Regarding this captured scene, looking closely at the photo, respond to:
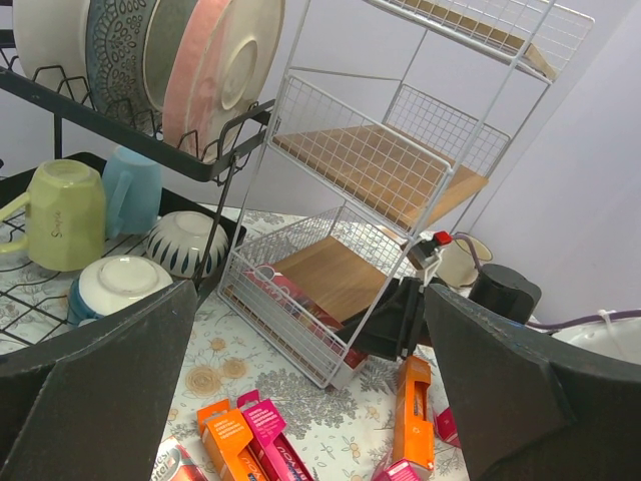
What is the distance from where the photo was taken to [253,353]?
19.62 inches

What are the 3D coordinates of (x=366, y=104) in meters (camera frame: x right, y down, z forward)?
(0.099, -0.258, 0.725)

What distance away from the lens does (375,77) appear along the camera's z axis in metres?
0.67

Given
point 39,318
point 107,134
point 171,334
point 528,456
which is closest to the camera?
point 528,456

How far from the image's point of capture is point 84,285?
1.275 feet

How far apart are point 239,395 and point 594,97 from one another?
2.990ft

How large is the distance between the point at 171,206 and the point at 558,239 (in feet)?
2.62

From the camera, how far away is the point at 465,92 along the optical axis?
79.1 centimetres

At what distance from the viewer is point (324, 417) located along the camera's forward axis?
461 millimetres

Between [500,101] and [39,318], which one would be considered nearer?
[39,318]

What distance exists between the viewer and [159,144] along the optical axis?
0.32 meters

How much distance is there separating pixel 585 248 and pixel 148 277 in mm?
837

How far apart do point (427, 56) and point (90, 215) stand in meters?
0.62

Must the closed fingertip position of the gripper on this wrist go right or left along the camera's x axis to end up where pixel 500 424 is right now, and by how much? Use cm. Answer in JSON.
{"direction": "right", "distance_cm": 4.5}

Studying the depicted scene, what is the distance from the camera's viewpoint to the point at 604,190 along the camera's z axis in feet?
2.57

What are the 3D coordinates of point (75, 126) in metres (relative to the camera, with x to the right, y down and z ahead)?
(-0.341, -0.169, 0.559)

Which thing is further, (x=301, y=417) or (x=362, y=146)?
(x=362, y=146)

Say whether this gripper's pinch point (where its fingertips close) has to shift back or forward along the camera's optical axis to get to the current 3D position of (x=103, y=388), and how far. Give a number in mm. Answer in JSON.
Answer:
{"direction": "back", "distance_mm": 63}

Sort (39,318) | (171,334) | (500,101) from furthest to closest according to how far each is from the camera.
(500,101), (39,318), (171,334)

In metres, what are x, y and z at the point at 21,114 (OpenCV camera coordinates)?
(-0.398, -0.177, 0.531)

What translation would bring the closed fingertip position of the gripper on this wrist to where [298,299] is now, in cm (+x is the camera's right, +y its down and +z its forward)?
(-1.7, 5.6, 38.1)

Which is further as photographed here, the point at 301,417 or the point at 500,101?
the point at 500,101

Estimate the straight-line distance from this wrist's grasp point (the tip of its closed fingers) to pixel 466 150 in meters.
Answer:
0.23

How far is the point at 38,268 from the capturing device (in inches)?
18.17

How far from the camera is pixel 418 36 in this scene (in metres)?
0.68

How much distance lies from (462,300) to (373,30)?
64.5 cm

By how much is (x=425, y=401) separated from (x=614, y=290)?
51.1 centimetres
